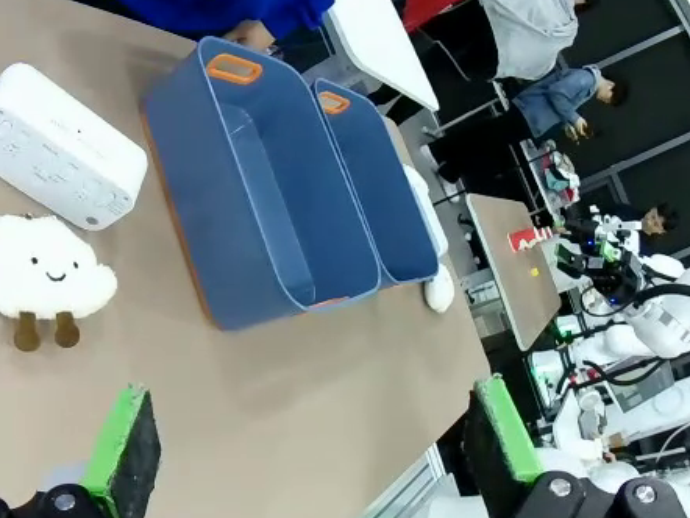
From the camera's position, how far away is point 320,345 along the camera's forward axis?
2.153 feet

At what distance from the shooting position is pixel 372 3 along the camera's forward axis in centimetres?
150.9

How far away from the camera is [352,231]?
64.6 cm

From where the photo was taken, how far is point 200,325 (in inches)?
19.82

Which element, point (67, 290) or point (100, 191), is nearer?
point (67, 290)

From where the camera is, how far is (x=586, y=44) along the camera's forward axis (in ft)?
12.54

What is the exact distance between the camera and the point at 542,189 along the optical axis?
147.73 inches

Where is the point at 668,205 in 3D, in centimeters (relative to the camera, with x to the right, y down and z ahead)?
(244.5, -39.1, 378.6)

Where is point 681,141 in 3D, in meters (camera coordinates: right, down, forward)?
(2.500, -0.852, 3.631)

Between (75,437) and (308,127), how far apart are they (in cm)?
44.2

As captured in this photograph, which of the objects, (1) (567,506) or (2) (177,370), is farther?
(2) (177,370)

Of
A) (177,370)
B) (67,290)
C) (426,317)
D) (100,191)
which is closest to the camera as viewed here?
(67,290)

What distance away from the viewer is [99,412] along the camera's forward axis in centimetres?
37.9

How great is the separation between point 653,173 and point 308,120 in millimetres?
3959

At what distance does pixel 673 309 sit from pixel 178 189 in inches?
33.37

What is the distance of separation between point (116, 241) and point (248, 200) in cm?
11.9

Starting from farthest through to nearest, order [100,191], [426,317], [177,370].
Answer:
[426,317], [177,370], [100,191]

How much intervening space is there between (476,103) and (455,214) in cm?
103.4

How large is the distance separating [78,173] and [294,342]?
0.32m

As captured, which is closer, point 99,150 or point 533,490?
point 533,490

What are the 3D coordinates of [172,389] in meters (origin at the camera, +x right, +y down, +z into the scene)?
(-0.142, 0.109, 0.448)

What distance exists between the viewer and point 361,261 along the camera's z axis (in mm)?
642

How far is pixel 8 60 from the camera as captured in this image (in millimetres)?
405
